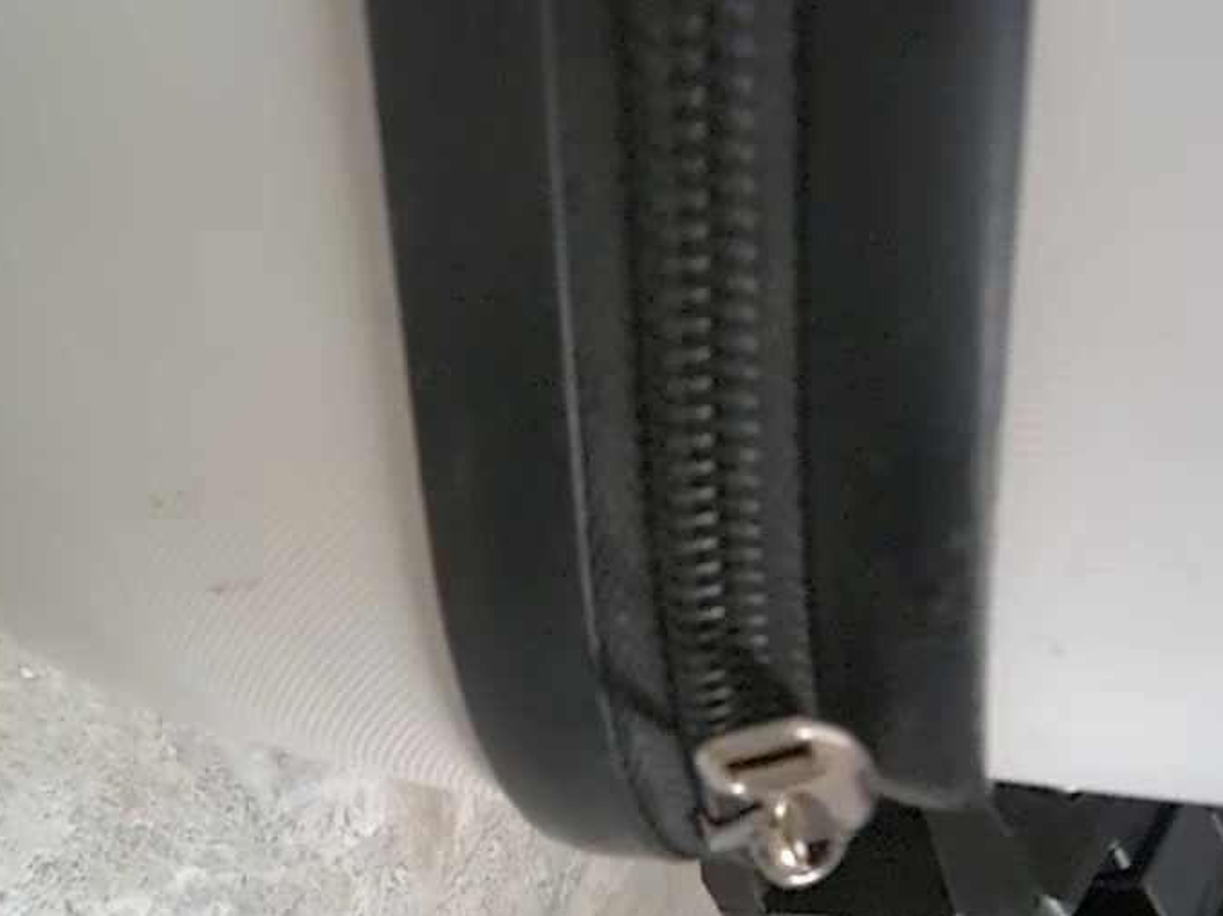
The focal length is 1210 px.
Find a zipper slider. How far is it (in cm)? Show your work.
Position in the image: (778, 794)
Opposite edges: (706, 817), (877, 789)
Size in the image = √((877 − 706)² + (817 − 789)²) = 173 px
Physical size ≈ 1.4 cm
Distance = focal length × physical size ÷ size in the image = 1210 × 1.4 ÷ 173 = 9.8 cm
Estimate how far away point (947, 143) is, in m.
0.065
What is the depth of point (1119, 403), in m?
0.068
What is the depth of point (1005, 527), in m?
0.077
